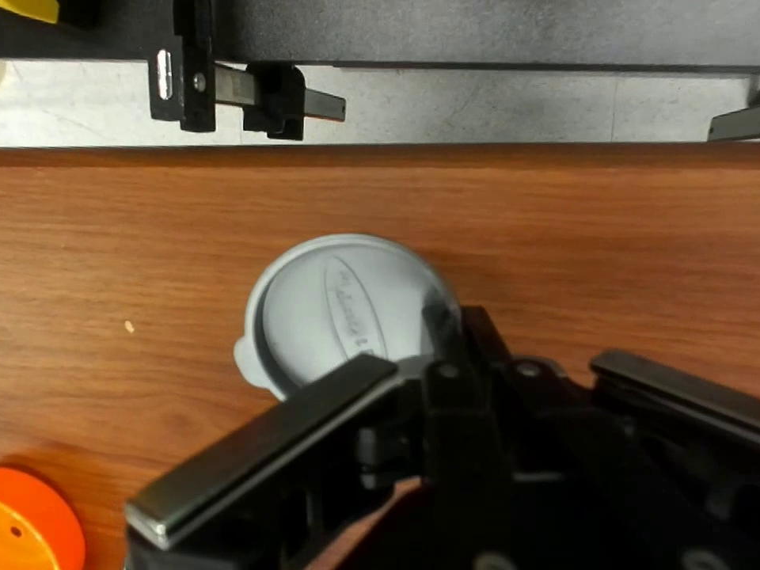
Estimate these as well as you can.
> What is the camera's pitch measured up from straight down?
around 19 degrees
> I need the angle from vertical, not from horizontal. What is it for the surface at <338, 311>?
around 83 degrees
